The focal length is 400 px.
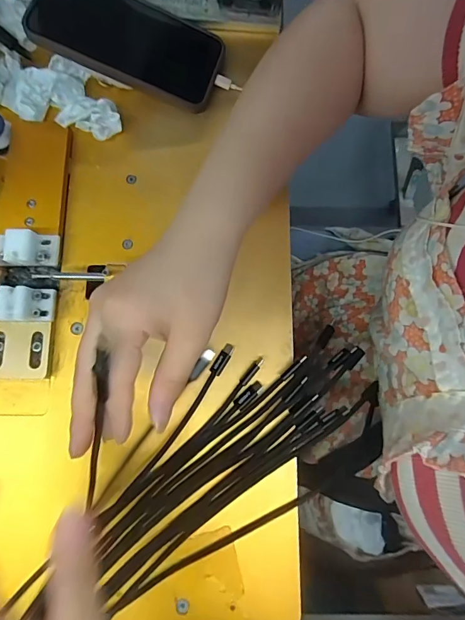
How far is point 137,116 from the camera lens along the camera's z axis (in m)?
0.347

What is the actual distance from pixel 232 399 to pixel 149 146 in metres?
0.231

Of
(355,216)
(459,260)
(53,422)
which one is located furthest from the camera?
(355,216)

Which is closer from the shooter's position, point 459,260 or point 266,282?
point 459,260

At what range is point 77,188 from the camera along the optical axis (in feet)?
1.114

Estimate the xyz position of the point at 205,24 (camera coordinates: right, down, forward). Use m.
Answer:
(-0.026, -0.272, 0.352)

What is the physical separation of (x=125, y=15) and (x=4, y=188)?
18.8cm

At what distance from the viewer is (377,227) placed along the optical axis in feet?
3.696

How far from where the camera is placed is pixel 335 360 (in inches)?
13.04

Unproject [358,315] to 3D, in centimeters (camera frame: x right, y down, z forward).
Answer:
(12.9, 0.3, 41.4)

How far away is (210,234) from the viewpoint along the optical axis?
23.1 centimetres

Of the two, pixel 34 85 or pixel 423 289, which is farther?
pixel 34 85

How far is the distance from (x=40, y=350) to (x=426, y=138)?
0.325 meters

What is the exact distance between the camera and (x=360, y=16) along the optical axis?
0.814 ft

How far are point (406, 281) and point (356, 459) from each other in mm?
208

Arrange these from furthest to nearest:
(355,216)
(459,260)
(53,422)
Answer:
1. (355,216)
2. (53,422)
3. (459,260)

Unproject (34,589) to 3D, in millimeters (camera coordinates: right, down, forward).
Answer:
(-84, 117, 181)

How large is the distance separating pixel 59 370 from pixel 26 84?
0.819ft

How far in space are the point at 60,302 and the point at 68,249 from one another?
4.6 centimetres

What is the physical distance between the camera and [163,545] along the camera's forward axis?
312 millimetres

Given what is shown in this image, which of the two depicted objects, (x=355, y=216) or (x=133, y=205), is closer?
(x=133, y=205)

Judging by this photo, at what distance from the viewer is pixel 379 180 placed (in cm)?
104.7

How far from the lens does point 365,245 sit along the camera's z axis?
1.483 feet
